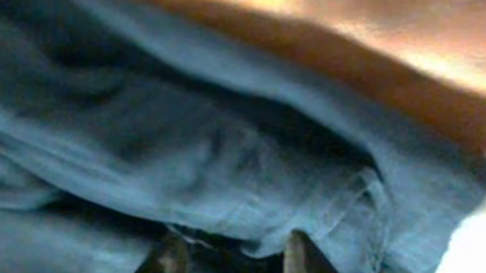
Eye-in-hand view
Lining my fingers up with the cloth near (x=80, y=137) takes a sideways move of 6 cm left.
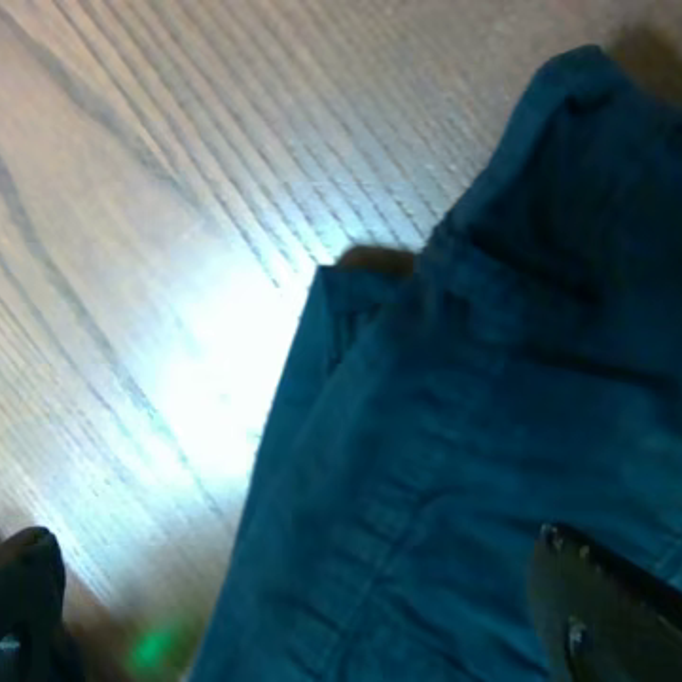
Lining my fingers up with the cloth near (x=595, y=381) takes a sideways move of 8 cm right.
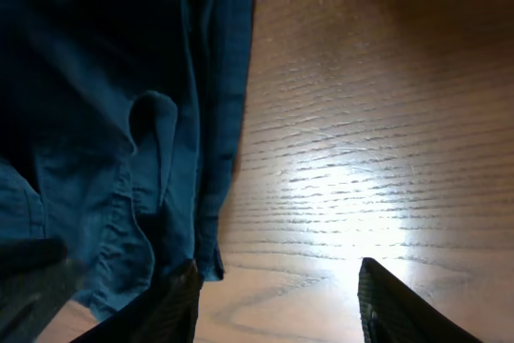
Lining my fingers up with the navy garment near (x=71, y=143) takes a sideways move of 14 cm left.
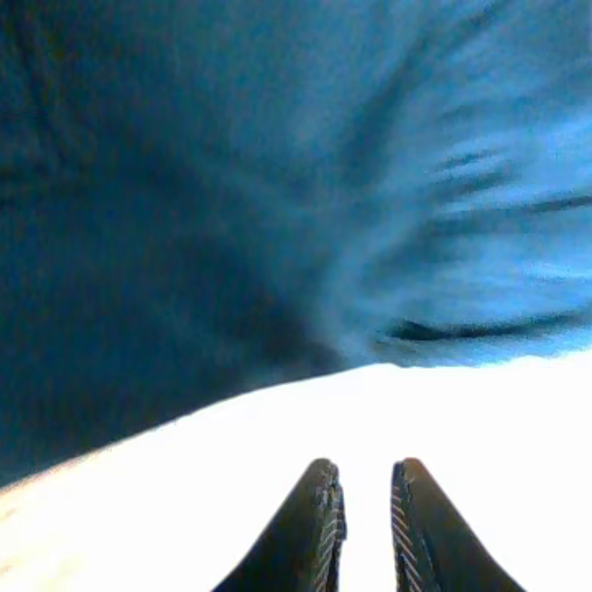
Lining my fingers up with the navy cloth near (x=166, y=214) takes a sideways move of 4 cm left.
